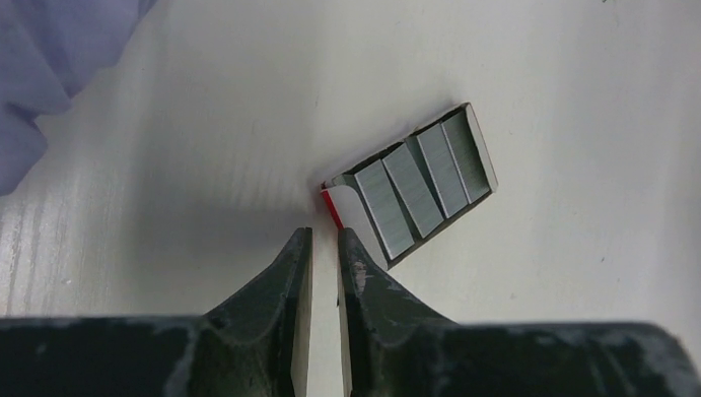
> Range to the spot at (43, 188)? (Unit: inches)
4.5 in
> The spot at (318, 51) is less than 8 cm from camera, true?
no
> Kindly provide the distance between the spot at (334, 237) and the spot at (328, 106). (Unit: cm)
4.7 cm
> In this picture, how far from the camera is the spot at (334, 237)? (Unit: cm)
16.1 cm
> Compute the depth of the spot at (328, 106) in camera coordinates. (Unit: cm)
15.5 cm
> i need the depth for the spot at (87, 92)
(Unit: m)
0.118 m
